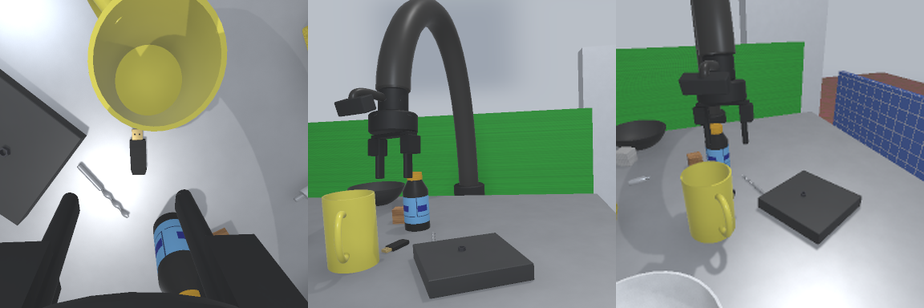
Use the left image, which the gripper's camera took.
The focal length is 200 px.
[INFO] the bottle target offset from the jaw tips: Right by 4.2 centimeters, down by 8.6 centimeters, forward by 3.0 centimeters.
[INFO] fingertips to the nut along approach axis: 10.3 centimeters.
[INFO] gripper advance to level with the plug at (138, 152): 11.0 centimeters.
